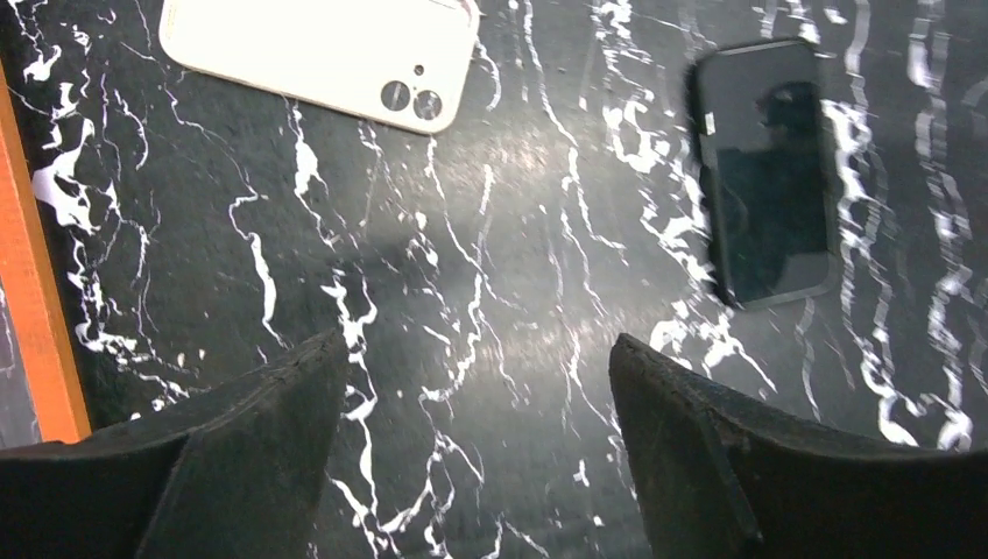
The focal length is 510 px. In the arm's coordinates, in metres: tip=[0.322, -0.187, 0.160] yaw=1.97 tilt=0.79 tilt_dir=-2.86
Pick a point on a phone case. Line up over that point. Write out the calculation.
Phone case: at (319, 52)
Spot straight below the gripper: (450, 292)
Offset right in the picture ≈ -0.068 m
Offset up in the picture ≈ 0.129 m
Picture right, in the arm's axes = (cos(yaw), sin(yaw)) = (cos(1.97), sin(1.97)) = (-0.389, 0.921)
Picture up, in the arm's axes = (-sin(yaw), cos(yaw)) = (-0.921, -0.389)
Move = offset right × picture right + offset up × picture up = -0.068 × (-0.389, 0.921) + 0.129 × (-0.921, -0.389) = (-0.092, -0.113) m
Target = tip + move = (0.322, -0.187) + (-0.092, -0.113) = (0.230, -0.300) m
Length of the move = √((-0.092)² + (-0.113)²) = 0.146 m
Lined up already (within 0.02 m)? 0.146 ≥ 0.02, so no
